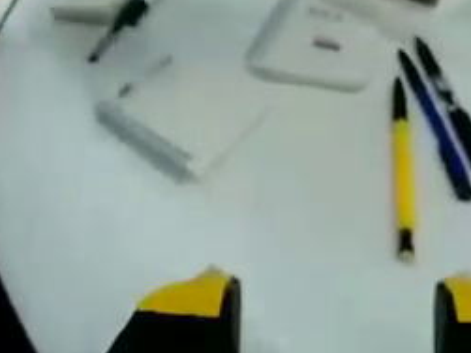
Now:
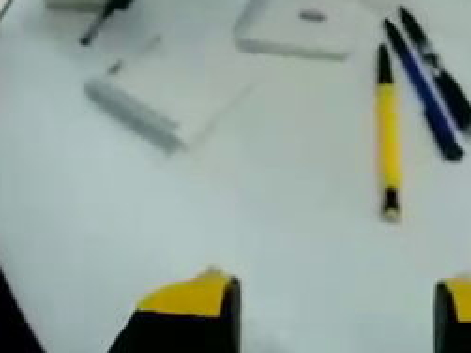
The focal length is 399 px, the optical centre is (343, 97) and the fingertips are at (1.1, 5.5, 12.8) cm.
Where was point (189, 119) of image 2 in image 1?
[200, 151]
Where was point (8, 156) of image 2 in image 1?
[13, 175]
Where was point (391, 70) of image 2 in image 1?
[406, 106]
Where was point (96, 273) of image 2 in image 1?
[103, 297]
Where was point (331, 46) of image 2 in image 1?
[345, 77]
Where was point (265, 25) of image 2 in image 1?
[279, 52]
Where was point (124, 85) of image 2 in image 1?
[135, 109]
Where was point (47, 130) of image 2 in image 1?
[54, 151]
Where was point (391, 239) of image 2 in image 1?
[402, 276]
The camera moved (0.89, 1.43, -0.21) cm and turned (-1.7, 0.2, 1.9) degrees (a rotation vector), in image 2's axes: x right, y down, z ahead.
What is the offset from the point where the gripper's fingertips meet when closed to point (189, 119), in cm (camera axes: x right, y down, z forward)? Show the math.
In image 1: (200, 151)
Lens distortion: small
With the camera's turn undone = (200, 151) rotated by (1.7, -0.2, -1.9) degrees = (201, 144)
Disparity in y = 144 − 119 = 25 px
Pixels from centre = 144 − 97 = 47 px
Depth = (focal length × move down − pixels from centre × move ahead) ÷ disparity = (399 × 1.43 − 47 × (-0.21)) ÷ 25 = (570.57 − (-9.87)) ÷ 25 = 580.44 ÷ 25 = 23.2 cm
Right of the camera ≈ -9.5 cm
Down from the camera ≈ 1.4 cm
From the fingertips = (right, down, depth) − fingertips = (-9.5, 1.4, 23.2) − (1.1, 5.5, 12.8) = (-10.6, -4.1, 10.4) cm
If I closed now, would that point be between the fingertips? no
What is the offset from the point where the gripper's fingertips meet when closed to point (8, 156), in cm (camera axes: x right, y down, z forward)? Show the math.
In image 1: (13, 175)
Lens distortion: too large to triangulate
Depth by eye ≈ 20.8 cm
Right of the camera ≈ -24.0 cm
Down from the camera ≈ 4.3 cm
From the fingertips = (right, down, depth) − fingertips = (-24.0, 4.3, 20.8) − (1.1, 5.5, 12.8) = (-25.1, -1.2, 8.0) cm
If I closed now, would that point be between the fingertips? no
